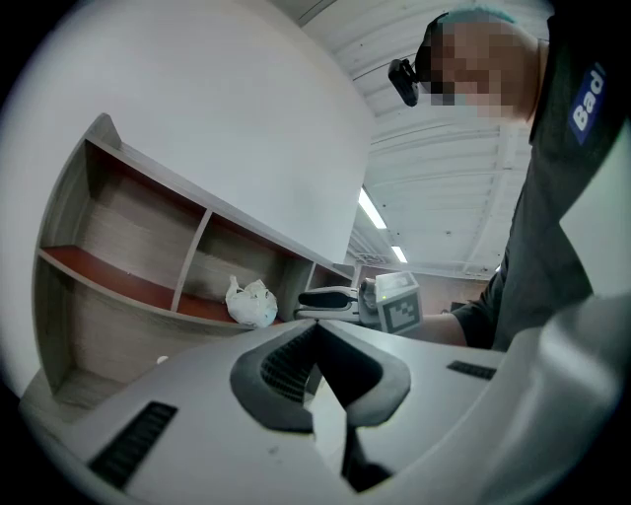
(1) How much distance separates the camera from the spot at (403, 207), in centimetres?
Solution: 256.0 centimetres
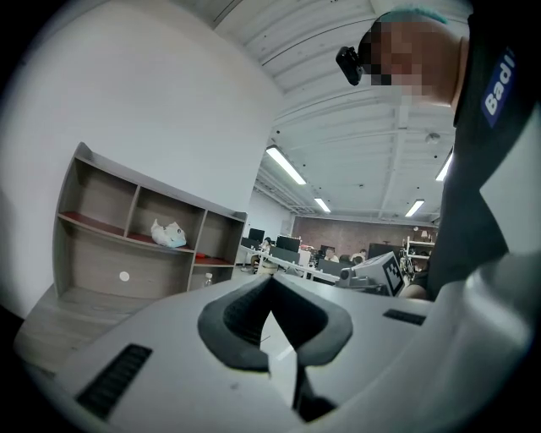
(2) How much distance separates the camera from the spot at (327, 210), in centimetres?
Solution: 470.7 centimetres
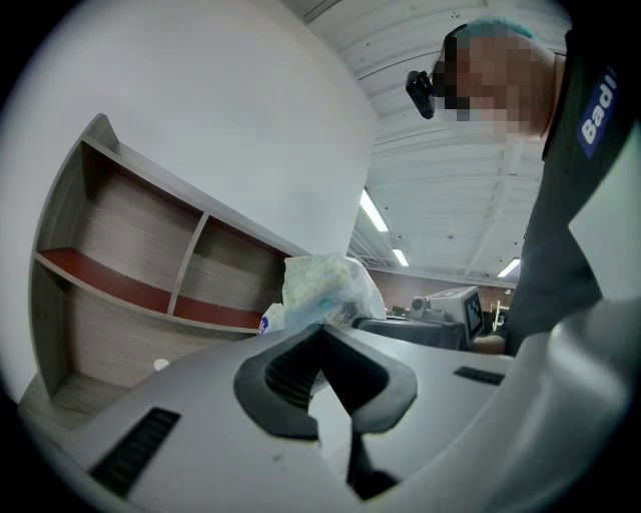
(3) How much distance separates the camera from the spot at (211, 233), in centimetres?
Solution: 35.2 centimetres
